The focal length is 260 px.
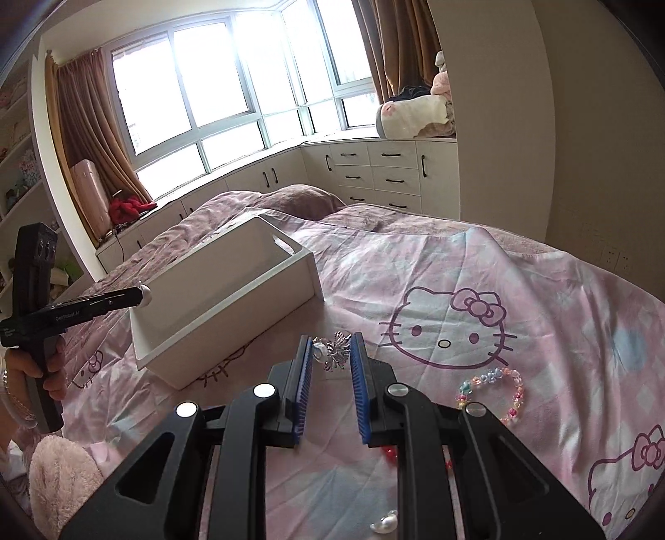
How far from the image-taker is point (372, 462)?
19.9 centimetres

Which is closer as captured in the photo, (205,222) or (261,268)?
(261,268)

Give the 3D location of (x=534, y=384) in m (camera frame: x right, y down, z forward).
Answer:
(0.216, 0.115, 0.190)

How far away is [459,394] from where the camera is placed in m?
0.222

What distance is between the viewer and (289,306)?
1.302 feet

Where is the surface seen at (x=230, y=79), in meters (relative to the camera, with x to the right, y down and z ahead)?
(-1.001, -1.937, 1.804)

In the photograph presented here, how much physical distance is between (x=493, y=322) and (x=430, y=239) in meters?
0.217

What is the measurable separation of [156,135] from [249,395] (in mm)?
2493

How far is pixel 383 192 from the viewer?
1607mm

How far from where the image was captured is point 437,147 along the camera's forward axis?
3.721ft

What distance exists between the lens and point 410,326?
31.5cm

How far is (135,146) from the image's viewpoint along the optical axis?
148.8 cm

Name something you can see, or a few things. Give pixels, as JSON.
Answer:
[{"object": "spiky silver brooch", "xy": [338, 351]}]

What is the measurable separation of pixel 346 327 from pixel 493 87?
2.847 feet

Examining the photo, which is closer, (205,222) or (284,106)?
(205,222)

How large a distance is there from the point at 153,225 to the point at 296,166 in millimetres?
1221

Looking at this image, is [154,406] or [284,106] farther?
[284,106]

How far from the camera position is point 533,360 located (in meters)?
0.210
